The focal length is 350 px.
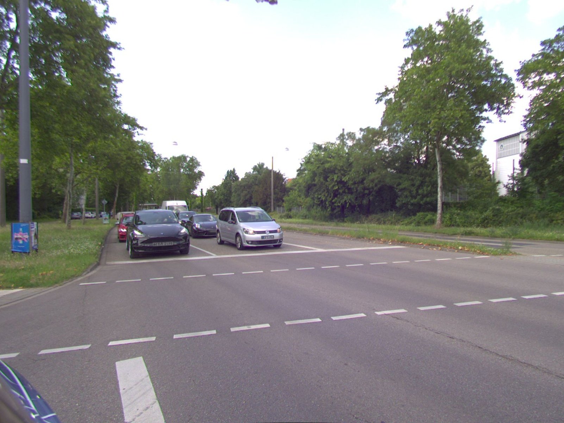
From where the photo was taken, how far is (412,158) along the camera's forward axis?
106 feet

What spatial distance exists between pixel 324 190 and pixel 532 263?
26.3 meters

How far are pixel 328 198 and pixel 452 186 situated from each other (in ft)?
38.1

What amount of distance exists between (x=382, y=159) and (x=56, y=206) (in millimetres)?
69597

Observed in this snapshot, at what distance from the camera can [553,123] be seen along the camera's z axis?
21149mm

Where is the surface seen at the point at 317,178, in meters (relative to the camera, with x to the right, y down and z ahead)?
(3.54, -3.22, 34.86)

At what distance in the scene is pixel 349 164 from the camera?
116 ft

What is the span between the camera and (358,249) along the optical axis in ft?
42.0

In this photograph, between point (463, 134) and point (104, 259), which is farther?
point (463, 134)

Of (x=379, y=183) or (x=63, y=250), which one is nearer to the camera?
(x=63, y=250)

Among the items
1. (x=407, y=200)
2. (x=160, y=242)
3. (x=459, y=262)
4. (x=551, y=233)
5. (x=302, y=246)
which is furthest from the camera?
(x=407, y=200)

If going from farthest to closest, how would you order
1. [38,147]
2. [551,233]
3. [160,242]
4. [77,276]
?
[38,147] → [551,233] → [160,242] → [77,276]

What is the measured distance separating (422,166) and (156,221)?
86.5 ft

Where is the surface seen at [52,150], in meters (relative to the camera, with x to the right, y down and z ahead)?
(-12.78, -3.32, 20.25)

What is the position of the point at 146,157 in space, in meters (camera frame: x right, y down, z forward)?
(-16.10, -6.24, 42.74)

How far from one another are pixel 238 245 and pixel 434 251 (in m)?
7.09

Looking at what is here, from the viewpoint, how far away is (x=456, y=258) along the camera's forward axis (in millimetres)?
10118

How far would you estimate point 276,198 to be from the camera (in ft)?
221

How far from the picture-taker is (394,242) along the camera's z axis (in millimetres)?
14253

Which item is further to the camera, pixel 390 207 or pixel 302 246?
pixel 390 207

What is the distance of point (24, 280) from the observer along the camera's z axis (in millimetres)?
7857

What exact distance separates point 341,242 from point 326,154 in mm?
22250

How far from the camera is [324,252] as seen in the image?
39.4ft
